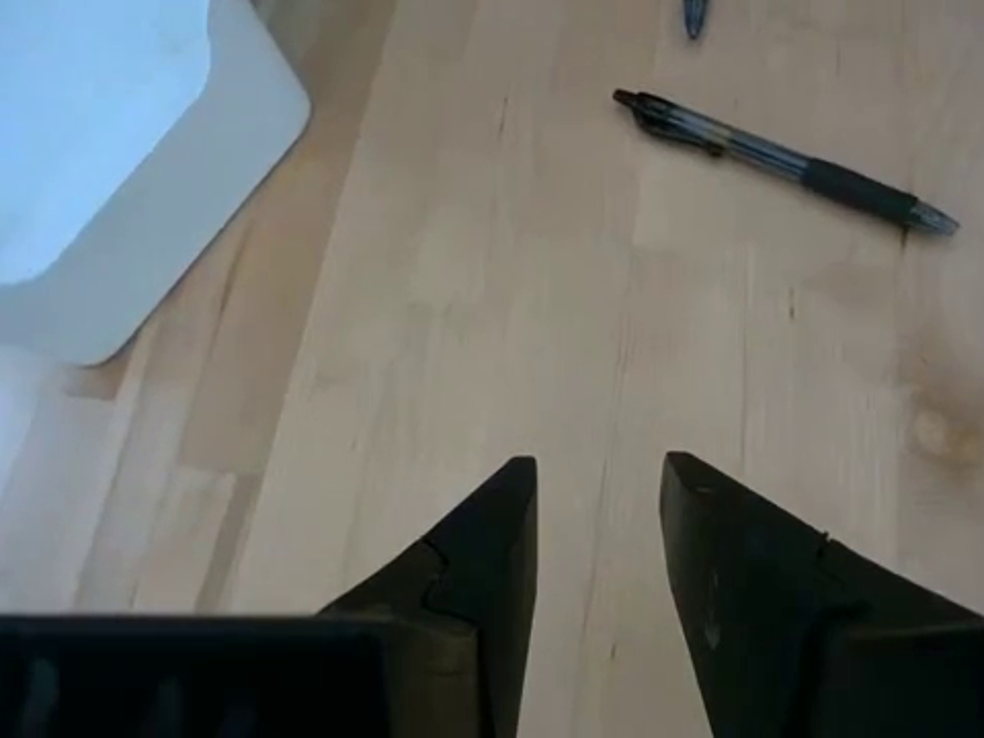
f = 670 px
1. Is my end effector aligned on the pen at (667, 119) inside 3 cm?
(1) No (2) Yes
1
2. How far does the hand need to go straight ahead to be even with the pen at (667, 119)?
(1) 19.5 cm (2) 10.5 cm
1
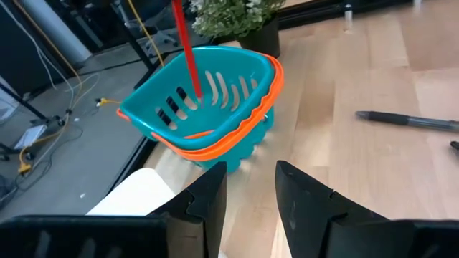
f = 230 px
3. How far does the hand need to go straight ahead to be even with the black pen at (399, 119)?
(1) 4.1 cm (2) 7.9 cm (3) 2.1 cm (4) 15.5 cm
4
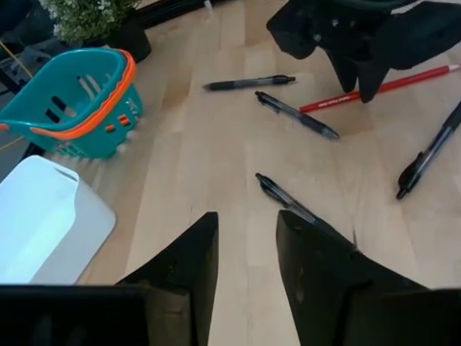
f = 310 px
4. How far does the hand need to go straight ahead to be even with the white bin at (34, 234)?
(1) 62.4 cm (2) 28.6 cm (3) 136.1 cm
2
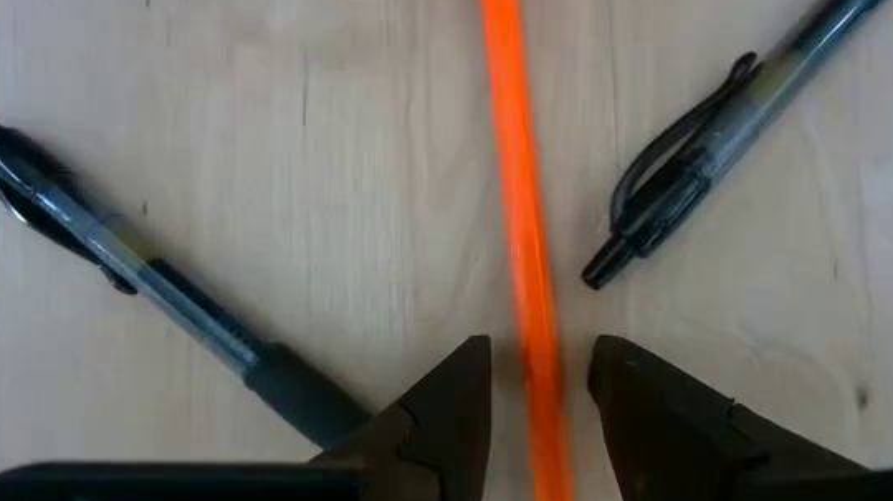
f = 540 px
5. How far does the hand need to go straight ahead to be even with the orange pencil at (511, 113)?
0.7 cm
